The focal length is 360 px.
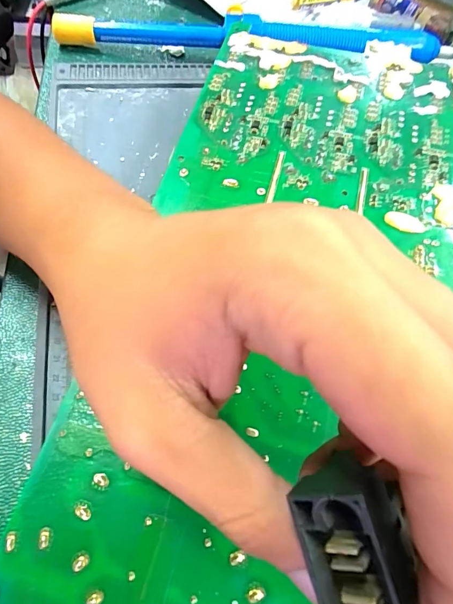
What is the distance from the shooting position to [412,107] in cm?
23.2

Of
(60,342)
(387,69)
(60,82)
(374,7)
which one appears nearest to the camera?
(60,342)

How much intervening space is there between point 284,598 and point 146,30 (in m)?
0.37

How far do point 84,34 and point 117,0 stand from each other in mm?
89

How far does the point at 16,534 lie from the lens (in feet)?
0.40

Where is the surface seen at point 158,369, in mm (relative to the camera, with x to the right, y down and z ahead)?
(-15, 15, 79)

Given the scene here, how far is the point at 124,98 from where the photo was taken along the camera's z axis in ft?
0.90

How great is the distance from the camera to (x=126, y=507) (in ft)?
0.42

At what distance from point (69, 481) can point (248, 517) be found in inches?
3.33

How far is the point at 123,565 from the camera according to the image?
0.12 m

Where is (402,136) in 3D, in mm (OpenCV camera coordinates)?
(100, -95, 218)

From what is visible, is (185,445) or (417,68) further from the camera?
(417,68)

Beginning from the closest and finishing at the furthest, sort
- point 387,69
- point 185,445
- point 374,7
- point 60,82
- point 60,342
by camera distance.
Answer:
point 185,445, point 60,342, point 387,69, point 60,82, point 374,7

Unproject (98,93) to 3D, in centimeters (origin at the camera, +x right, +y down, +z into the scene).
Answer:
(-10.0, -16.1, 27.1)

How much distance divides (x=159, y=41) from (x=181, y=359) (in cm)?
31.8

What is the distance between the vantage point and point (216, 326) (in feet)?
0.23

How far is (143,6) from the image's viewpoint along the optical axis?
0.34 m

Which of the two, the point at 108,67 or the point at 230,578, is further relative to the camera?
the point at 108,67

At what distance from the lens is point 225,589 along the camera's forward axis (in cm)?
12.2

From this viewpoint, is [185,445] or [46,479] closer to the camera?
[185,445]

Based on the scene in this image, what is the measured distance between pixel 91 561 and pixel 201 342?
0.10m

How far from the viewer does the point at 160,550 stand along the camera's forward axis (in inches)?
4.90

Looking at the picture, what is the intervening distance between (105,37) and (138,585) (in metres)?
0.36
